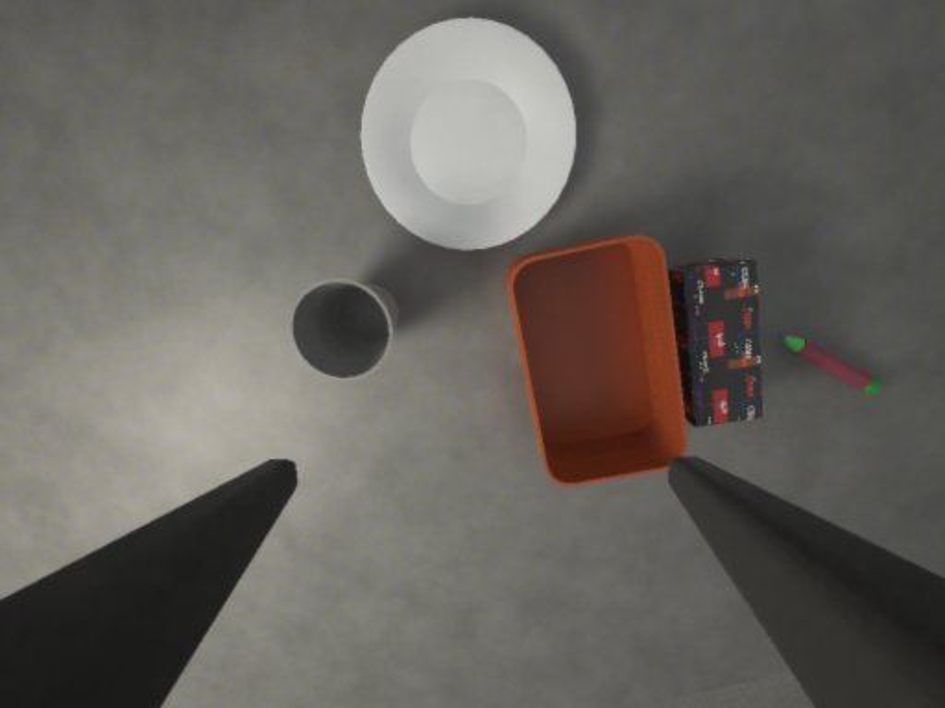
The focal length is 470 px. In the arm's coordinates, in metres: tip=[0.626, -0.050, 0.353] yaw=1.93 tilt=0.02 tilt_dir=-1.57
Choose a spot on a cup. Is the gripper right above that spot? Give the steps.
Cup: at (344, 327)
Where the gripper would land: (485, 296)
Error right in the picture ≈ -0.135 m
Error up in the picture ≈ -0.027 m
Picture right, in the arm's axes = (cos(yaw), sin(yaw)) = (cos(1.93), sin(1.93)) = (-0.352, 0.936)
Picture up, in the arm's axes = (-sin(yaw), cos(yaw)) = (-0.936, -0.352)
Move = error right · picture right + error up · picture up = -0.135 · (-0.352, 0.936) + (-0.027) · (-0.936, -0.352) = (0.073, -0.117) m
Goal = tip + move = (0.626, -0.050) + (0.073, -0.117) = (0.699, -0.167) m
Length of the move = √(0.073² + (-0.117)²) = 0.138 m
Lined up (within 0.02 m)? 0.138 ≥ 0.02, so no
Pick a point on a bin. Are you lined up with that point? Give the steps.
Bin: at (598, 358)
Where the gripper would land: (485, 296)
Error right in the picture ≈ 0.108 m
Error up in the picture ≈ -0.061 m
Picture right, in the arm's axes = (cos(yaw), sin(yaw)) = (cos(1.93), sin(1.93)) = (-0.352, 0.936)
Picture up, in the arm's axes = (-sin(yaw), cos(yaw)) = (-0.936, -0.352)
Move = error right · picture right + error up · picture up = 0.108 · (-0.352, 0.936) + (-0.061) · (-0.936, -0.352) = (0.019, 0.123) m
Goal = tip + move = (0.626, -0.050) + (0.019, 0.123) = (0.645, 0.073) m
Length of the move = √(0.019² + 0.123²) = 0.124 m
Lined up (within 0.02 m)? 0.124 ≥ 0.02, so no
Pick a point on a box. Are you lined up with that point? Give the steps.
Box: at (717, 340)
Where the gripper would land: (485, 296)
Error right in the picture ≈ 0.189 m
Error up in the picture ≈ -0.031 m
Picture right, in the arm's axes = (cos(yaw), sin(yaw)) = (cos(1.93), sin(1.93)) = (-0.352, 0.936)
Picture up, in the arm's axes = (-sin(yaw), cos(yaw)) = (-0.936, -0.352)
Move = error right · picture right + error up · picture up = 0.189 · (-0.352, 0.936) + (-0.031) · (-0.936, -0.352) = (-0.038, 0.188) m
Goal = tip + move = (0.626, -0.050) + (-0.038, 0.188) = (0.588, 0.138) m
Length of the move = √((-0.038)² + 0.188²) = 0.192 m
Lined up (within 0.02 m)? 0.192 ≥ 0.02, so no
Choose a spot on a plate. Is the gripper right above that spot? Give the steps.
Plate: at (467, 133)
Where the gripper would land: (485, 296)
Error right in the picture ≈ -0.014 m
Error up in the picture ≈ 0.142 m
Picture right, in the arm's axes = (cos(yaw), sin(yaw)) = (cos(1.93), sin(1.93)) = (-0.352, 0.936)
Picture up, in the arm's axes = (-sin(yaw), cos(yaw)) = (-0.936, -0.352)
Move = error right · picture right + error up · picture up = -0.014 · (-0.352, 0.936) + 0.142 · (-0.936, -0.352) = (-0.128, -0.063) m
Goal = tip + move = (0.626, -0.050) + (-0.128, -0.063) = (0.498, -0.113) m
Length of the move = √((-0.128)² + (-0.063)²) = 0.143 m
Lined up (within 0.02 m)? 0.143 ≥ 0.02, so no
